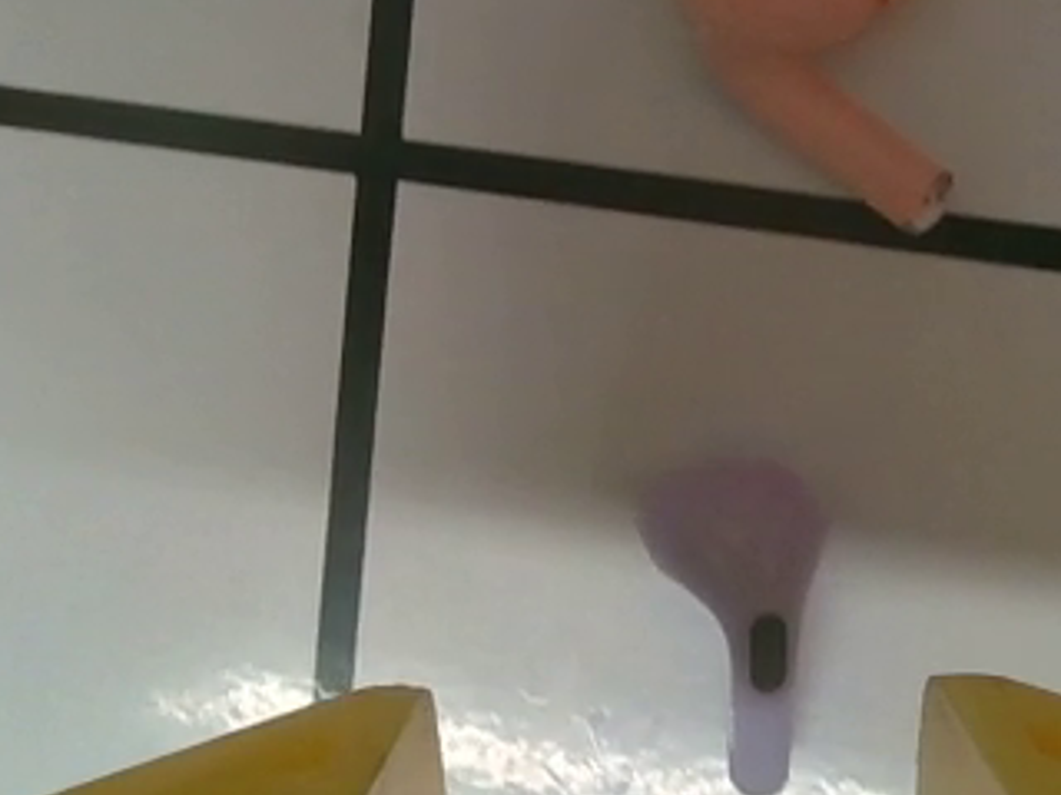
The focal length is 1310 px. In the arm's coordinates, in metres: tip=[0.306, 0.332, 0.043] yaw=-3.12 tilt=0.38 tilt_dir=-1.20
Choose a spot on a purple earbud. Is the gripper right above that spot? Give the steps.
Purple earbud: pixel (734, 601)
Where the gripper would land: (716, 605)
Offset right in the image: about 0.002 m
Offset up in the image: about 0.000 m
Image right, in the arm's axes = (cos(yaw), sin(yaw)) = (cos(-3.12), sin(-3.12)) = (-1.000, -0.022)
Image up, in the arm's axes = (-sin(yaw), cos(yaw)) = (0.022, -1.000)
Move = offset right * image right + offset up * image up = 0.002 * (-1.000, -0.022) + 0.000 * (0.022, -1.000) = (-0.002, 0.000) m
Target = tip + move = (0.306, 0.332) + (-0.002, 0.000) = (0.304, 0.332) m
Distance to move = sqrt((-0.002)^2 + 0.000^2) = 0.002 m
Lined up (within 0.02 m)? 0.002 < 0.02, so yes
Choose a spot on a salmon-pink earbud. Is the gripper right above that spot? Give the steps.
Salmon-pink earbud: pixel (810, 21)
Where the gripper would land: (716, 605)
Offset right in the image: about 0.010 m
Offset up in the image: about 0.052 m
Image right, in the arm's axes = (cos(yaw), sin(yaw)) = (cos(-3.12), sin(-3.12)) = (-1.000, -0.022)
Image up, in the arm's axes = (-sin(yaw), cos(yaw)) = (0.022, -1.000)
Move = offset right * image right + offset up * image up = 0.010 * (-1.000, -0.022) + 0.052 * (0.022, -1.000) = (-0.009, -0.052) m
Target = tip + move = (0.306, 0.332) + (-0.009, -0.052) = (0.297, 0.280) m
Distance to move = sqrt((-0.009)^2 + (-0.052)^2) = 0.053 m
Lined up (within 0.02 m)? 0.053 >= 0.02, so no
